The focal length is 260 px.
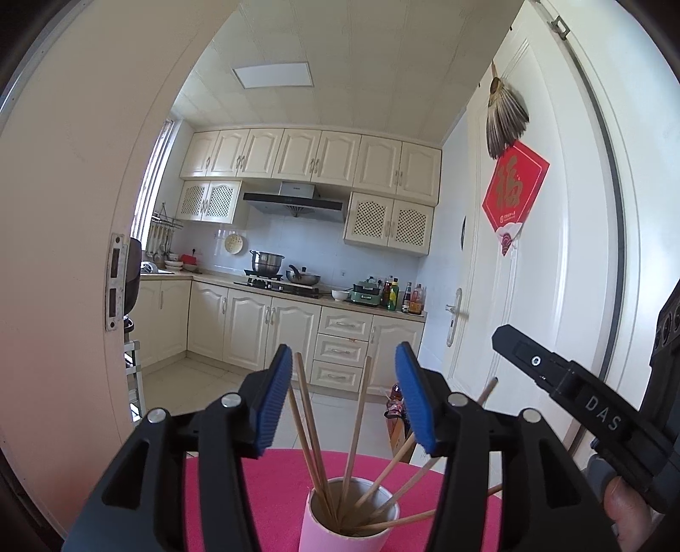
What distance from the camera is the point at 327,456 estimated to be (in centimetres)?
37.1

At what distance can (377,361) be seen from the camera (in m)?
2.041

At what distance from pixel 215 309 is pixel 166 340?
53.9 cm

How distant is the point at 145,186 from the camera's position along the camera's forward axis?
1911 millimetres

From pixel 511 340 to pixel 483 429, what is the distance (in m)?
0.101

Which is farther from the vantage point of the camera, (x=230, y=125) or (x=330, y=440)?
(x=230, y=125)

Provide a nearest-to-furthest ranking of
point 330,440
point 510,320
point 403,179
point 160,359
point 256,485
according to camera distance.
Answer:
point 256,485, point 510,320, point 330,440, point 160,359, point 403,179

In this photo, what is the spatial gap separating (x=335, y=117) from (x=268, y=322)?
1.877m

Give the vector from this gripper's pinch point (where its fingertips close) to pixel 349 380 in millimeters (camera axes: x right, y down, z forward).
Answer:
(70, 748, 1933)

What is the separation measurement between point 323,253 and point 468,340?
186.3 cm

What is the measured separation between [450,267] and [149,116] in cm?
170.6

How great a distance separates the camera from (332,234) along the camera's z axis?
8.282 ft

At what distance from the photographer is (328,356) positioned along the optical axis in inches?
81.37

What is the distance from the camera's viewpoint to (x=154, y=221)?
2.071 metres

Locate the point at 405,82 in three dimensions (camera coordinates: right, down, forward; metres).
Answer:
(0.434, -1.372, 1.341)

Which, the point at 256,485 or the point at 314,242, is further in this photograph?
the point at 314,242

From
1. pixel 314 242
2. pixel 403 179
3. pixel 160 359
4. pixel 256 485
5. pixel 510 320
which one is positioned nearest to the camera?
pixel 256 485

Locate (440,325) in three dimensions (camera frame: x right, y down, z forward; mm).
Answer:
(656, 268, 1649)

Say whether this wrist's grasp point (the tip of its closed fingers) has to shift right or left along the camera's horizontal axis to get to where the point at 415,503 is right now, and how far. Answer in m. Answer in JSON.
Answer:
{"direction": "right", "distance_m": 0.106}

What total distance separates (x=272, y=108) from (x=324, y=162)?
71.1cm

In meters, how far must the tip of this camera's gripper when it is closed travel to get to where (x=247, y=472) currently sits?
0.313

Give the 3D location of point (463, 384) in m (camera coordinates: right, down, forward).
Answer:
(0.441, 0.359, 0.832)

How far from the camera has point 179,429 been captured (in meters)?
0.065

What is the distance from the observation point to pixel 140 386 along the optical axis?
69.6 centimetres

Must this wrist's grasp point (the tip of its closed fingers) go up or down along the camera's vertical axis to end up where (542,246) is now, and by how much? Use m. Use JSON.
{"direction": "up", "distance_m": 0.128}

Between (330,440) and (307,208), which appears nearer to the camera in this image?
(330,440)

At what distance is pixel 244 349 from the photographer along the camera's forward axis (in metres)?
2.116
